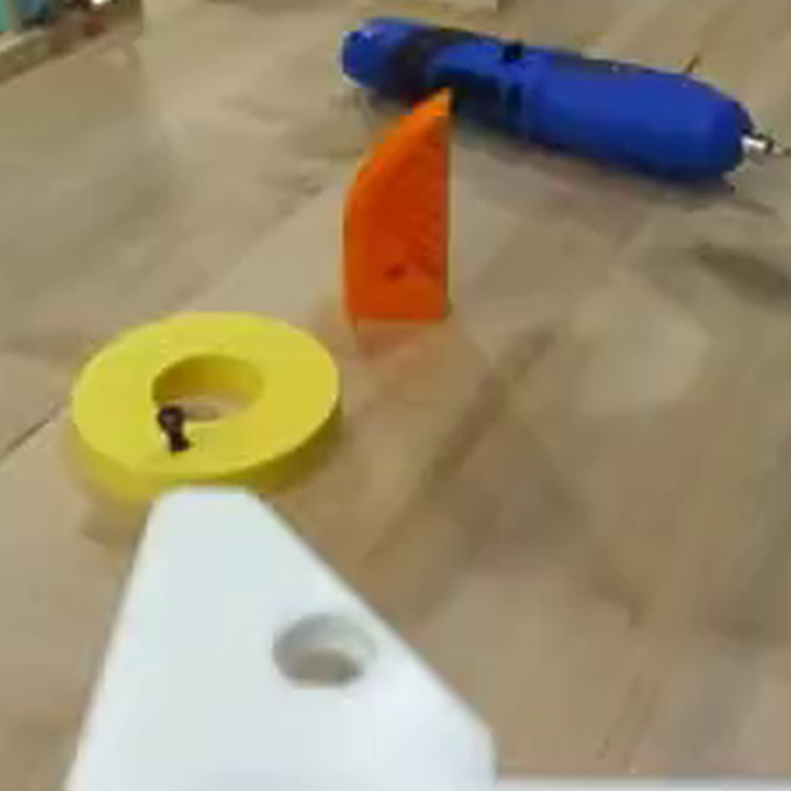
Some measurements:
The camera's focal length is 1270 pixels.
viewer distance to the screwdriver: 56.4 cm.
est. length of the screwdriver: 22.2 cm.
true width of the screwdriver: 4.5 cm.
